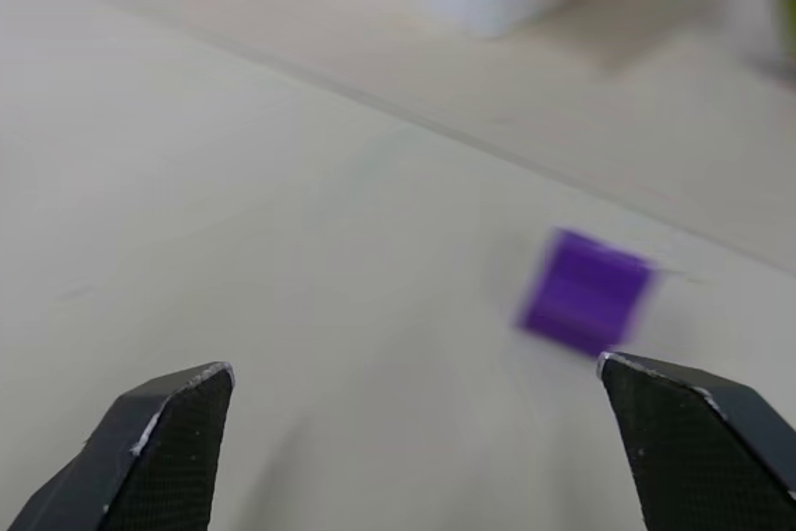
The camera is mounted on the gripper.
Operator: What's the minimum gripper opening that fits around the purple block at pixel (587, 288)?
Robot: 1.1 inches.
